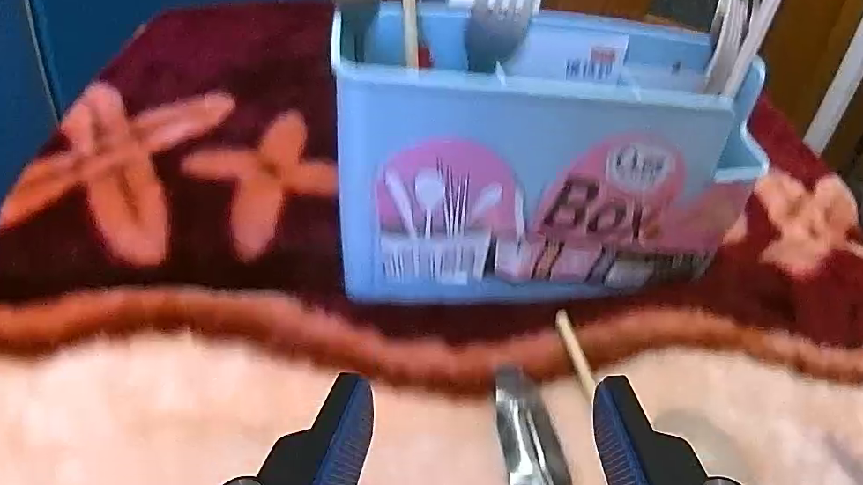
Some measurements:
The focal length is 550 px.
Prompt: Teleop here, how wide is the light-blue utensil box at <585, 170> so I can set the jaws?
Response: My estimate is 12.5 centimetres.

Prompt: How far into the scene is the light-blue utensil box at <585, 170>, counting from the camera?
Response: 19.2 centimetres or so.

